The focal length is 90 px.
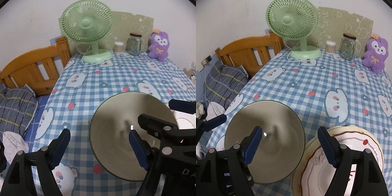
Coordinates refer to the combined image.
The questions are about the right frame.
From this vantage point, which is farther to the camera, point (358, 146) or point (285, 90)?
point (285, 90)

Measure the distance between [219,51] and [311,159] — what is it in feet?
4.374

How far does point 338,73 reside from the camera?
34.4 centimetres

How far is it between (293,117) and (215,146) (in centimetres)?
28.7

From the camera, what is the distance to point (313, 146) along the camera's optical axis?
0.148 m

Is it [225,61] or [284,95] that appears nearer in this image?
[284,95]

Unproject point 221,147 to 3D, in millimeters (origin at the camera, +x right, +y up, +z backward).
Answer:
(-221, -147, -188)

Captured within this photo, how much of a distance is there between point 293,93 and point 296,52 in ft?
0.885

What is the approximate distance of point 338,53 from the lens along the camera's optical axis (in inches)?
18.02

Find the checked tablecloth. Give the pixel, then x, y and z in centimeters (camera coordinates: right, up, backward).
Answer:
(305, 84), at (3.8, 4.6, -31.5)

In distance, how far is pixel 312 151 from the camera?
139 millimetres

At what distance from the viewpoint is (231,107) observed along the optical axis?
281mm

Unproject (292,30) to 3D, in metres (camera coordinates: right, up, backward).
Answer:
(-0.003, 0.266, -0.298)

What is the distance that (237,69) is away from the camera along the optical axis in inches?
31.58

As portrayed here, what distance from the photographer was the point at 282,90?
0.309 m

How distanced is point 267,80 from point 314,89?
0.182m

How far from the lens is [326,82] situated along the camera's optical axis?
31.3 centimetres

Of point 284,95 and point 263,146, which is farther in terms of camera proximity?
point 284,95
